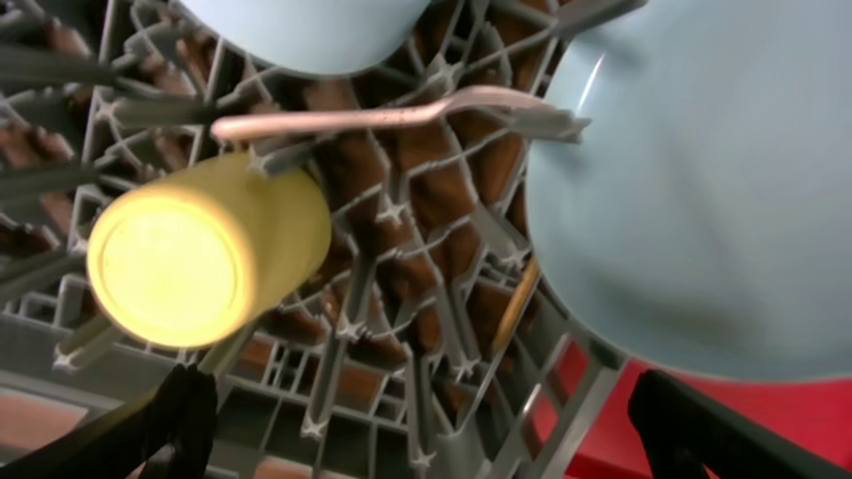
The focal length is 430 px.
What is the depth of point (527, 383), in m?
0.238
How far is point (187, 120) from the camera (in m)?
0.195
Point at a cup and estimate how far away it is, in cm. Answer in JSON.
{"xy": [201, 253], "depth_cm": 13.6}
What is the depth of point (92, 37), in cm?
21.4
